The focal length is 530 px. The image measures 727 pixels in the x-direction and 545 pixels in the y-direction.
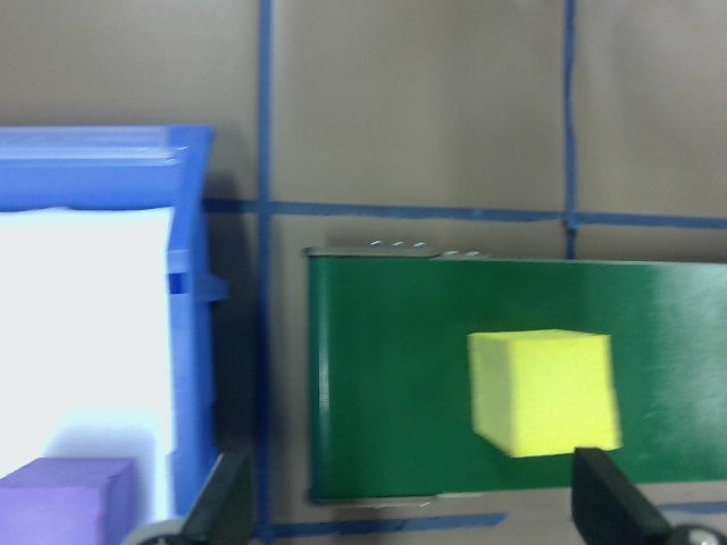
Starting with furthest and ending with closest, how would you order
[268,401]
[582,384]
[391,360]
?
[268,401] > [391,360] > [582,384]

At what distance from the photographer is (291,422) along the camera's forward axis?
37.6cm

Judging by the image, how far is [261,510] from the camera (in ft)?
1.209

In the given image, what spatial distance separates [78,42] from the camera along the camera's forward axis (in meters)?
0.372

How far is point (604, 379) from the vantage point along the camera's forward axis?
0.923 feet

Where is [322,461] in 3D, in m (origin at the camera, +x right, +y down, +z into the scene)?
(-0.027, 0.110, 0.307)

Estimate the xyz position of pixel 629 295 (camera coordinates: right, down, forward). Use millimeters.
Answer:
(165, 14, 330)

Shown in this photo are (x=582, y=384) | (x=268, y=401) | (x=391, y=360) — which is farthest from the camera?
(x=268, y=401)

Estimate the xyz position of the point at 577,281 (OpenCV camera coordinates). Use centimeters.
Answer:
(13.1, 0.5, 32.8)

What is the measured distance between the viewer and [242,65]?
1.259 ft

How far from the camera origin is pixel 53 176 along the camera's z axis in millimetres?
315

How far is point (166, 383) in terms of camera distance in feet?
1.101

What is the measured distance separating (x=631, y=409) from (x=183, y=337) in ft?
0.888

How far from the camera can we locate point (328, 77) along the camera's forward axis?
39.0 centimetres

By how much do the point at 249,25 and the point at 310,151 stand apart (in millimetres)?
102

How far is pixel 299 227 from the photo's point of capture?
0.383 meters

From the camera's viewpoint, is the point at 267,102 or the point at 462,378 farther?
the point at 267,102

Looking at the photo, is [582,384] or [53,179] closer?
[582,384]

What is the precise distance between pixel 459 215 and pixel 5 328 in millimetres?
313

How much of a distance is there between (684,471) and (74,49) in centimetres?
49.7

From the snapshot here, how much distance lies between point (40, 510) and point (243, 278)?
0.178 m

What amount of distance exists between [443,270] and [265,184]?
150 millimetres

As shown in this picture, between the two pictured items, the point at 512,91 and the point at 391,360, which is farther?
the point at 512,91
